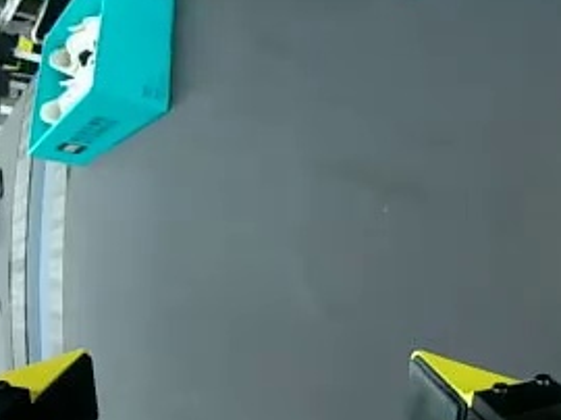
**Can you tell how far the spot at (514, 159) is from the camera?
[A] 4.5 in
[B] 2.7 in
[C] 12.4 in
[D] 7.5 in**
C

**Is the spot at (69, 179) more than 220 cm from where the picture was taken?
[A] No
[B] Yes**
A

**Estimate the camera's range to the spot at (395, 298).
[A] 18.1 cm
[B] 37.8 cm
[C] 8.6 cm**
B

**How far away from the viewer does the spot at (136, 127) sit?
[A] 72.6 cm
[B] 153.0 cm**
A

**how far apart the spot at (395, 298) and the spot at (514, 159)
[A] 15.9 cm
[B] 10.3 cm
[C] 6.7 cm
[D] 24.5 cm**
A

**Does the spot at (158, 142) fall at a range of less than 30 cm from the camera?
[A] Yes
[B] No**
B

